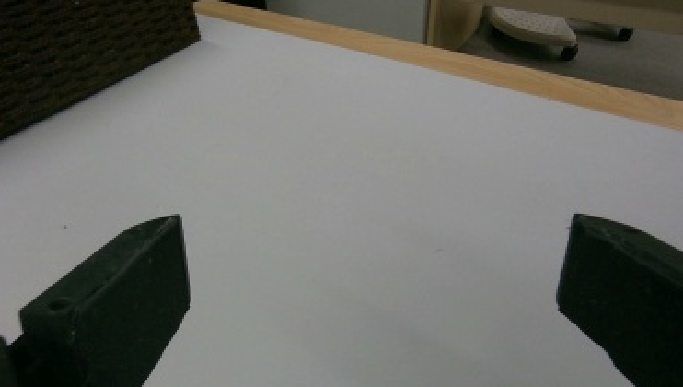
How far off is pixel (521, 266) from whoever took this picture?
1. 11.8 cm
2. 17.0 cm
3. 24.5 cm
3.
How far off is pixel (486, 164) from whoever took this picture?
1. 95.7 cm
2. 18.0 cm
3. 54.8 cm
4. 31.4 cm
4.
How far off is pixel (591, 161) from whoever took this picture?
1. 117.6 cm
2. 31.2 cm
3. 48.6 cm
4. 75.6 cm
2.
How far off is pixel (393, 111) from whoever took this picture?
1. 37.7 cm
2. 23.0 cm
1.
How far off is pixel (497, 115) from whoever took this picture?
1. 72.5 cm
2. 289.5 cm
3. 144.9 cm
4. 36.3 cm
4.
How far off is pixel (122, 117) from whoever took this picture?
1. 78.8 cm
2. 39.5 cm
2.
